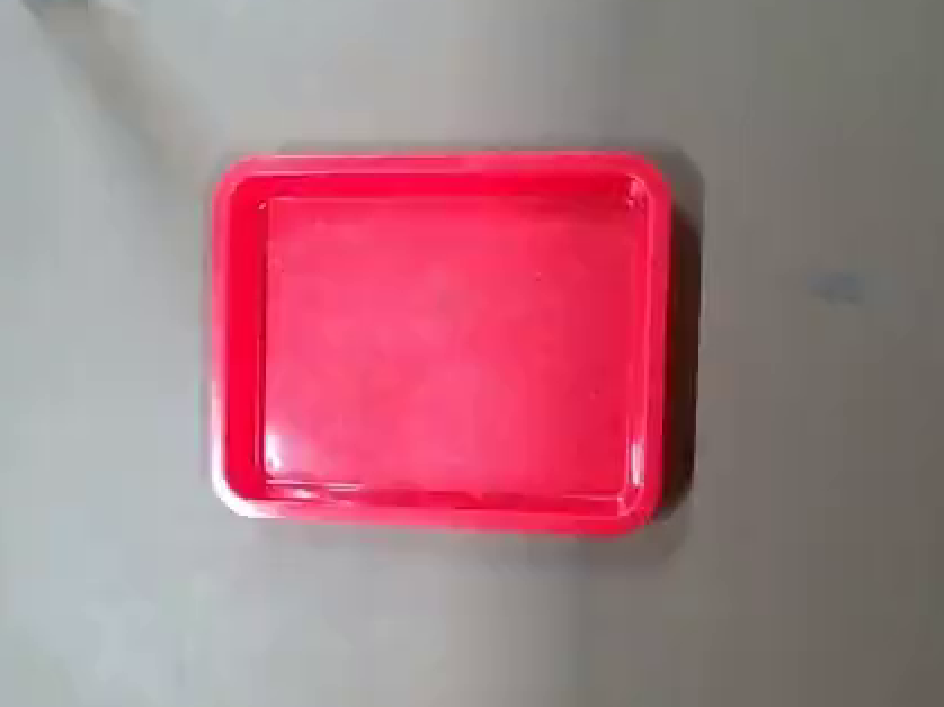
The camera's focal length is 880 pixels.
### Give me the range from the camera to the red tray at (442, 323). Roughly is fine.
25 inches

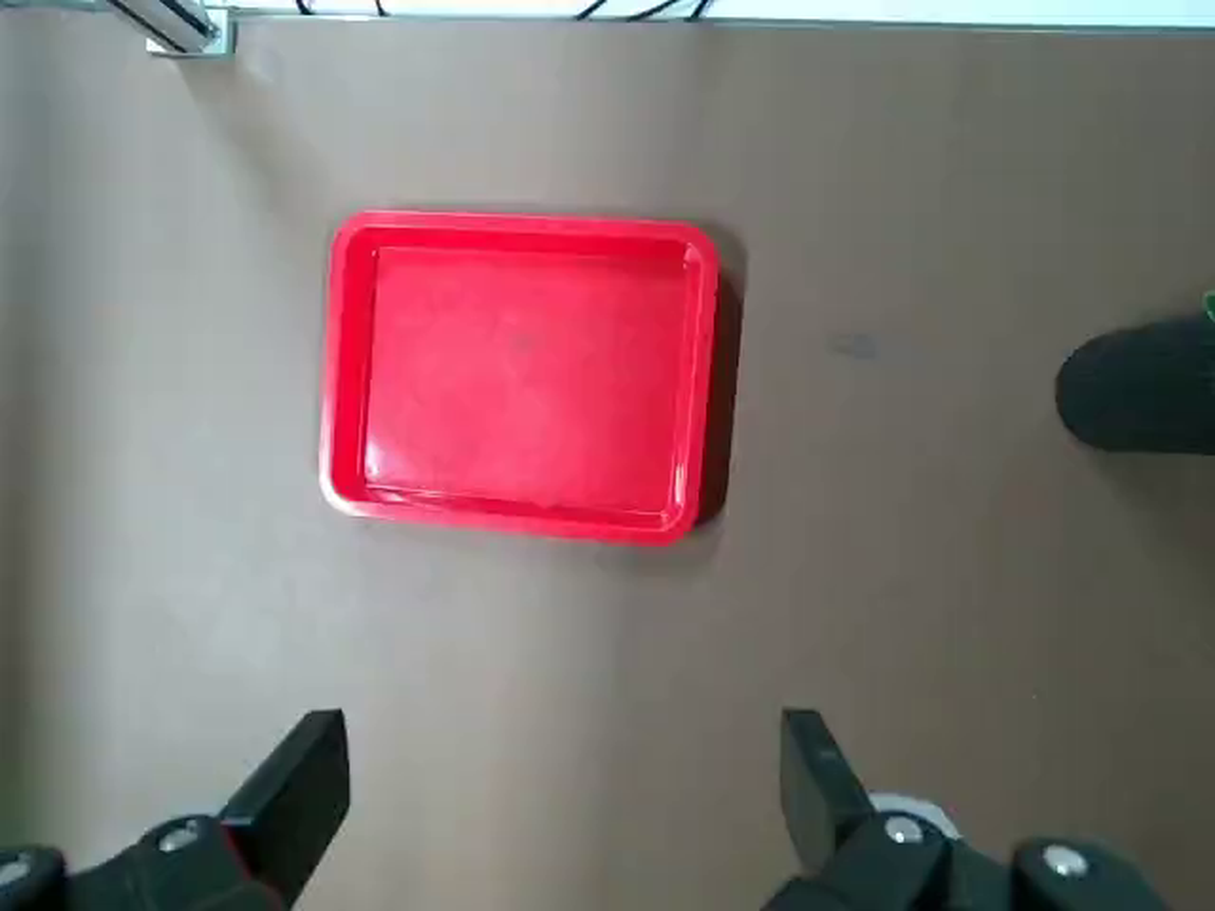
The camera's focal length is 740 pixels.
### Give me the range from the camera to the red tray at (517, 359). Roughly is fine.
25 inches

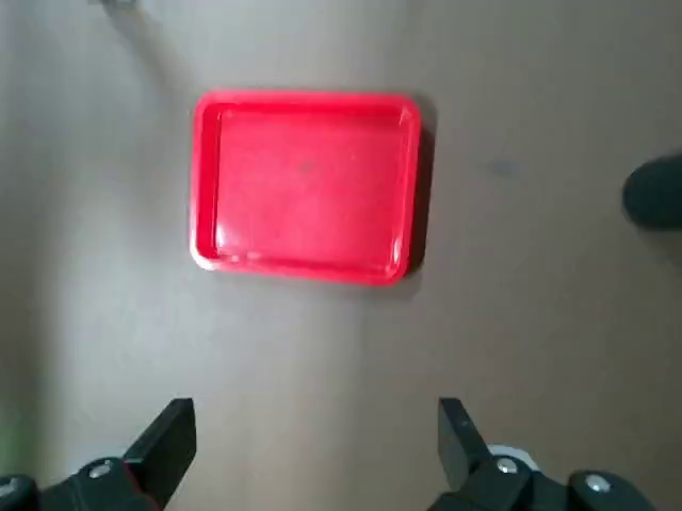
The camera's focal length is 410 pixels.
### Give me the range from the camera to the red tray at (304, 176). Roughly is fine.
24 inches

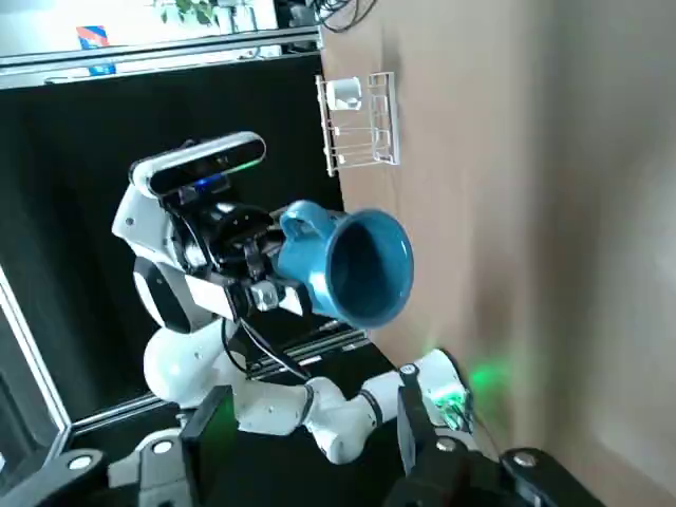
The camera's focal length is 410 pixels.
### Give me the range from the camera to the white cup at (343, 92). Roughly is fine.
41 inches

